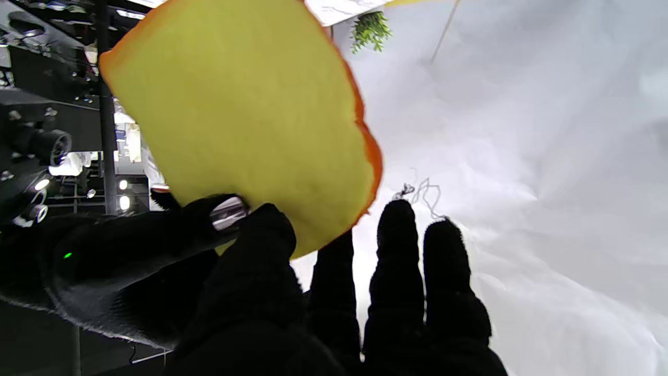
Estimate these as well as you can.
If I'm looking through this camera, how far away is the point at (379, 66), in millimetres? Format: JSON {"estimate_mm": 767}
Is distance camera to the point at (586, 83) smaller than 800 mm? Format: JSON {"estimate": true}
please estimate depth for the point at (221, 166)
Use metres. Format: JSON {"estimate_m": 0.134}
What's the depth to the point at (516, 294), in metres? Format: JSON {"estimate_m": 0.600}
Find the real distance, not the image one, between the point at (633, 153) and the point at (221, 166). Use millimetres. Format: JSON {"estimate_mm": 719}
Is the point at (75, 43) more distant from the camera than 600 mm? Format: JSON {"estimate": true}
